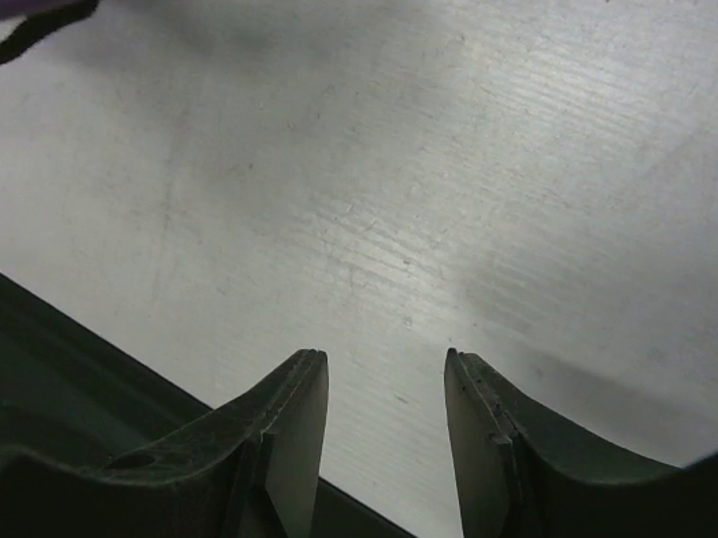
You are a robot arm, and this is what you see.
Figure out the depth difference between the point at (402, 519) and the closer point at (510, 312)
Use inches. 1.3 inches
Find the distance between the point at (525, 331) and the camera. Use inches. 7.8 inches
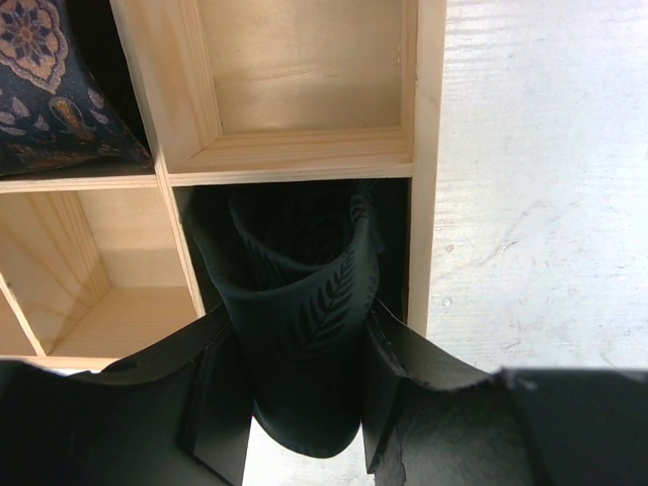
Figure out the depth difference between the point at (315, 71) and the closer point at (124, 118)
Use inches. 1.7 inches
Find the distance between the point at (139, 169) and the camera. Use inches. 4.9 inches
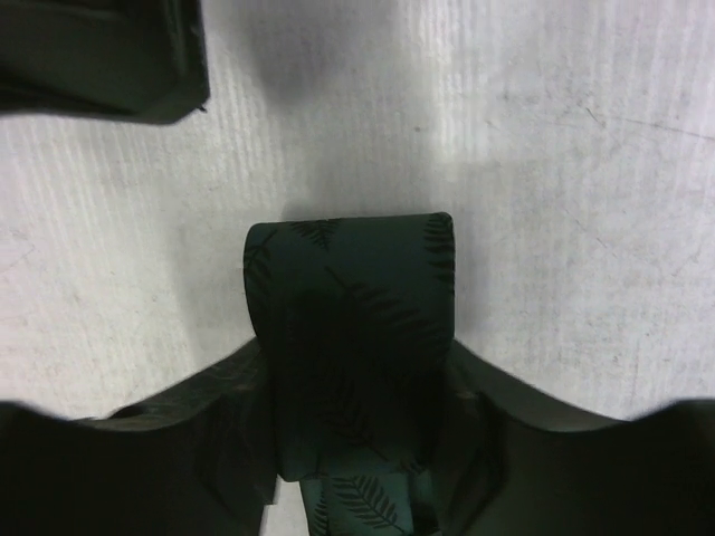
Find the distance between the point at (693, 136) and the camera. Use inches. 5.0 inches
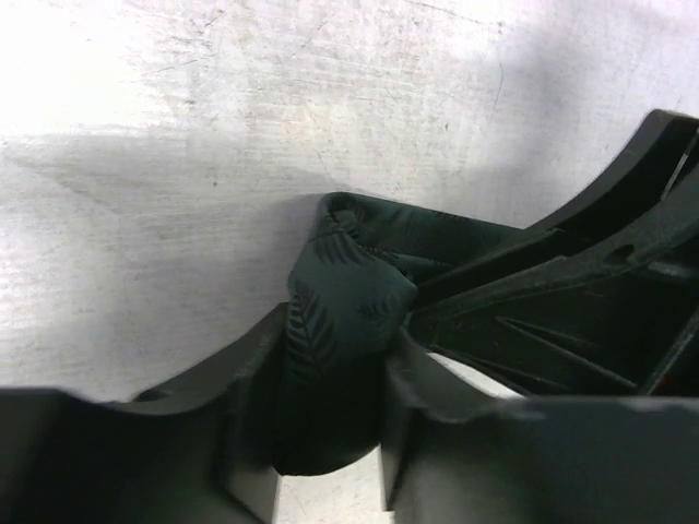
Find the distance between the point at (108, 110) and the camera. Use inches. 4.9 inches
